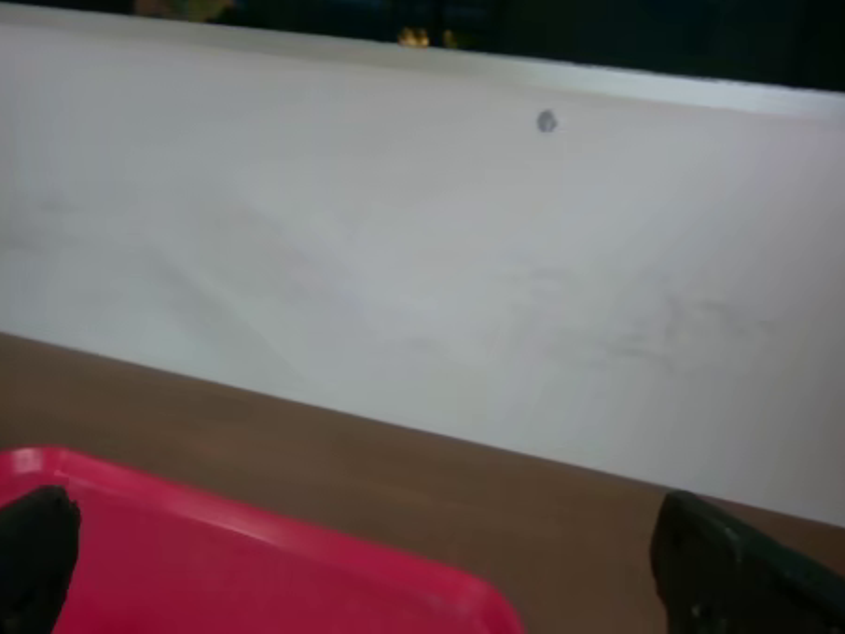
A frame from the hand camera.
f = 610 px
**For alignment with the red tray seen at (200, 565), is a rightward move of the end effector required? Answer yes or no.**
no

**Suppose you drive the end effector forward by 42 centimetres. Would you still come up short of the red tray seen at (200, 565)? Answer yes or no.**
no

